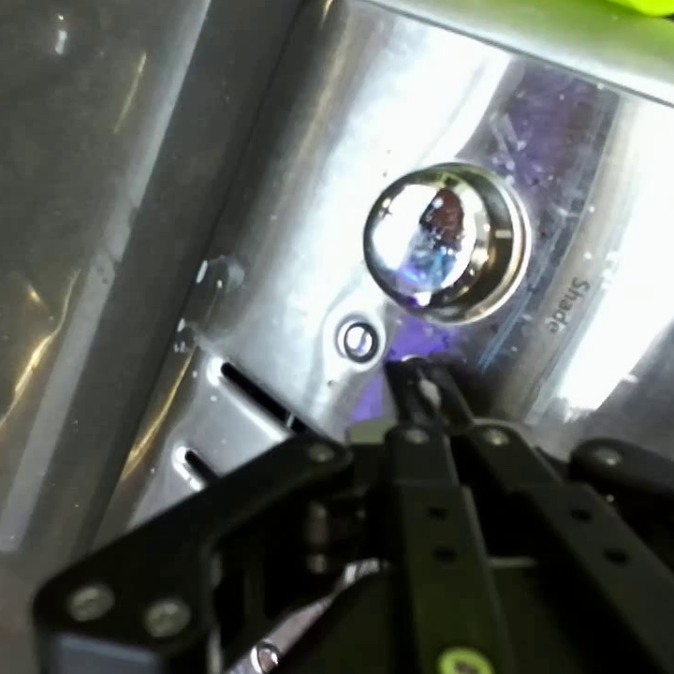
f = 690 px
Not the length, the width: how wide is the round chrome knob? 0.040 meters
